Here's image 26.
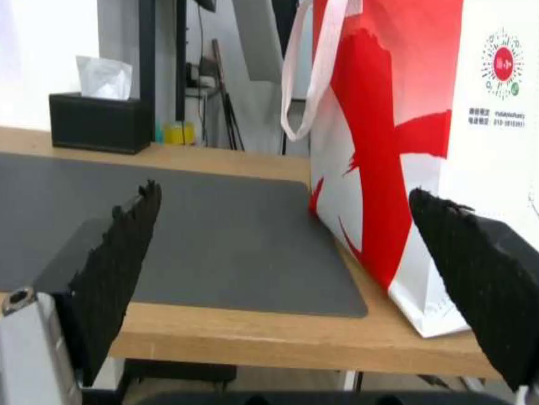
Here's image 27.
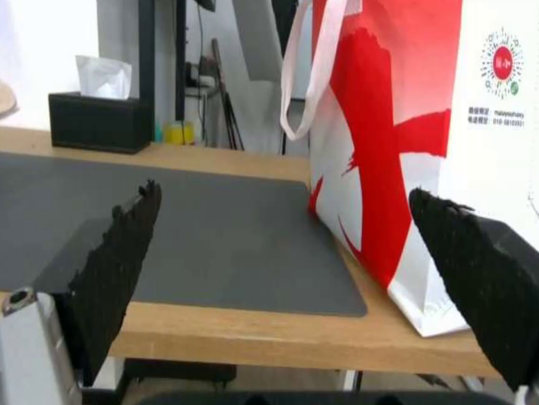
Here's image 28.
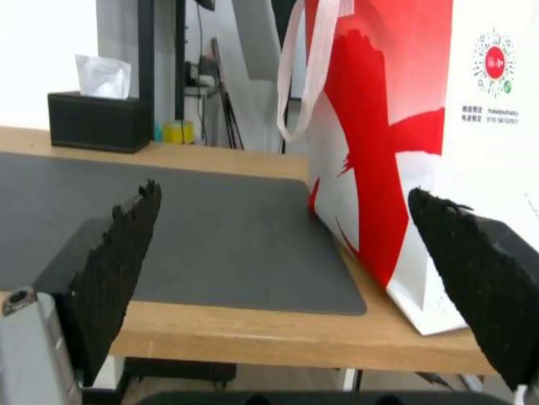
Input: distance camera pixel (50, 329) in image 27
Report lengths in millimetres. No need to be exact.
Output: 62
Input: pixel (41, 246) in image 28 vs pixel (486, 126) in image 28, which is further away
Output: pixel (41, 246) in image 28
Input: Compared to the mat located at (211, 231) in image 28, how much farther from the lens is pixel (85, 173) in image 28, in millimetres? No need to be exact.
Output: 138
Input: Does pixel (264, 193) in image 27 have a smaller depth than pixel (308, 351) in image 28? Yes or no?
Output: No
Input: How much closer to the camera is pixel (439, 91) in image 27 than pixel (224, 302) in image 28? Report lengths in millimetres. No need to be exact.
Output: 43
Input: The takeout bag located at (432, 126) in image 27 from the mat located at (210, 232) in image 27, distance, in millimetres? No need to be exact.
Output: 285
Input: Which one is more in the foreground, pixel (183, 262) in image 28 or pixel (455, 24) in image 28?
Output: pixel (455, 24) in image 28
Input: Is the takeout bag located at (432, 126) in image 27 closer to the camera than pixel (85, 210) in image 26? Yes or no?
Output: Yes
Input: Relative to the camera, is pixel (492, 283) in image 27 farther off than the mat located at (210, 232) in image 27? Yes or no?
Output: No
